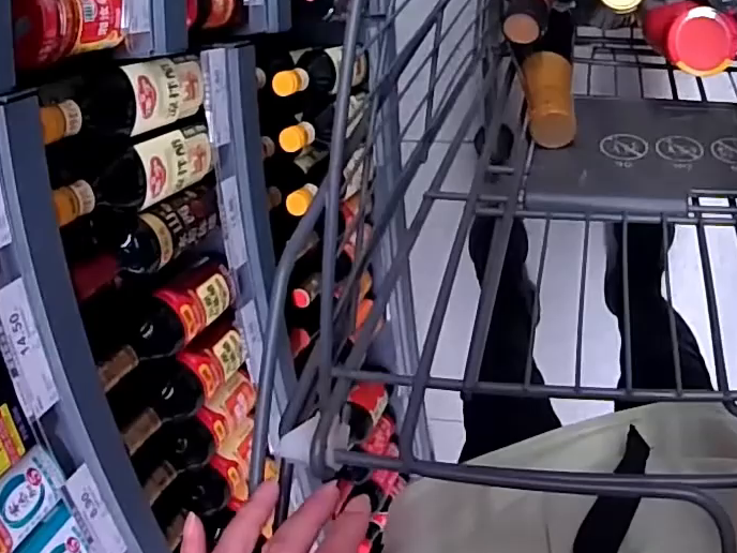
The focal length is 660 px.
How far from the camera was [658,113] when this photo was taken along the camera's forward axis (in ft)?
1.531

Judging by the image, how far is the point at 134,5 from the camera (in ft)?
1.697

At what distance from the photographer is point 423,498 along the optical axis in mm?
670

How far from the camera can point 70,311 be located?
47.3cm

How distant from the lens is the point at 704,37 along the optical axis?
389mm

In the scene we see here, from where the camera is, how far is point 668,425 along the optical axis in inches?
22.90

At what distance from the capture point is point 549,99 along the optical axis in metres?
0.444
